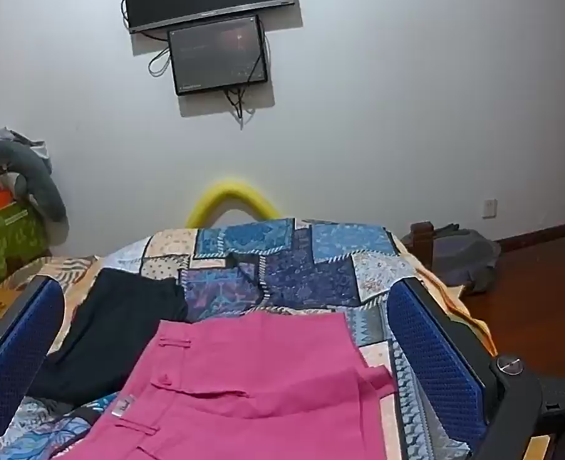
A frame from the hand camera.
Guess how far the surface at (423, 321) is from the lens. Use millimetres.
Its depth is about 111 millimetres.
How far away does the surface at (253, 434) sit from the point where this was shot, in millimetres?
Maybe 420 millimetres.
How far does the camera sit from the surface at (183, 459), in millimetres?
Approximately 322 millimetres.
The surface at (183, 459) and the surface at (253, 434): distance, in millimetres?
117 millimetres or so.
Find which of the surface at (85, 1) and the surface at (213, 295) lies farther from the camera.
I think the surface at (85, 1).
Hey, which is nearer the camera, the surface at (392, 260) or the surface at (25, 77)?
The surface at (392, 260) is the nearer one.
